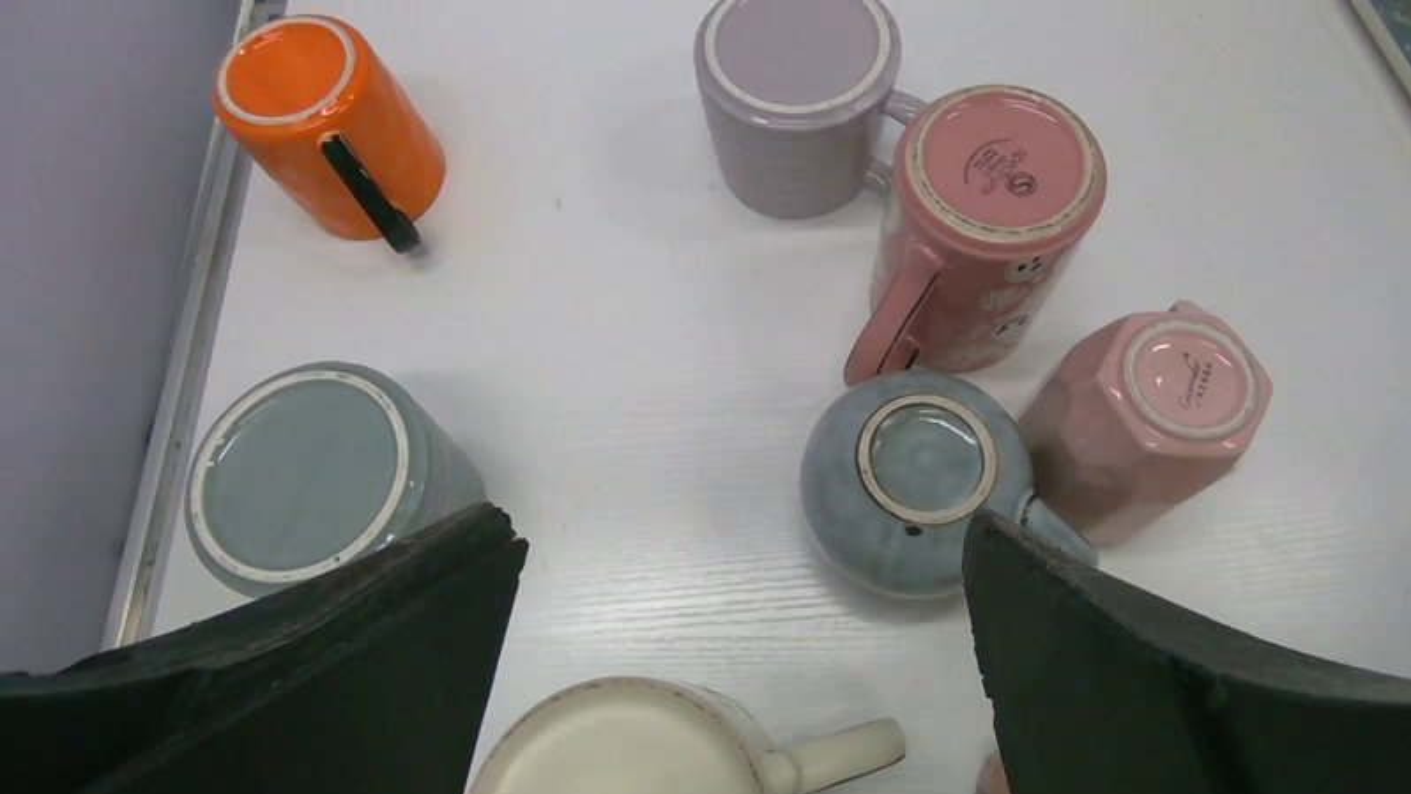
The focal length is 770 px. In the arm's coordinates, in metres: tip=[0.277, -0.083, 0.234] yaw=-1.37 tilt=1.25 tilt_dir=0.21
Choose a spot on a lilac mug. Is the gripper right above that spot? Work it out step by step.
Lilac mug: at (798, 57)
Going straight down, the gripper lands at: (776, 638)
Gap right in the image ≈ 0.015 m
Gap up in the image ≈ 0.262 m
Image right, in the arm's axes = (cos(yaw), sin(yaw)) = (cos(-1.37), sin(-1.37)) = (0.199, -0.980)
Image up, in the arm's axes = (-sin(yaw), cos(yaw)) = (0.980, 0.199)
Move = gap right × image right + gap up × image up = 0.015 × (0.199, -0.980) + 0.262 × (0.980, 0.199) = (0.260, 0.037) m
Goal = tip + move = (0.277, -0.083) + (0.260, 0.037) = (0.537, -0.046) m
Distance to move = √(0.260² + 0.037²) = 0.263 m
Lined up (within 0.02 m)? 0.263 ≥ 0.02, so no
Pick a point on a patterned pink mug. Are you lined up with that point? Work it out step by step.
Patterned pink mug: at (996, 198)
Going straight down, the gripper lands at: (776, 638)
Gap right in the image ≈ 0.092 m
Gap up in the image ≈ 0.158 m
Image right, in the arm's axes = (cos(yaw), sin(yaw)) = (cos(-1.37), sin(-1.37)) = (0.199, -0.980)
Image up, in the arm's axes = (-sin(yaw), cos(yaw)) = (0.980, 0.199)
Move = gap right × image right + gap up × image up = 0.092 × (0.199, -0.980) + 0.158 × (0.980, 0.199) = (0.173, -0.059) m
Goal = tip + move = (0.277, -0.083) + (0.173, -0.059) = (0.450, -0.142) m
Distance to move = √(0.173² + (-0.059)²) = 0.183 m
Lined up (within 0.02 m)? 0.183 ≥ 0.02, so no
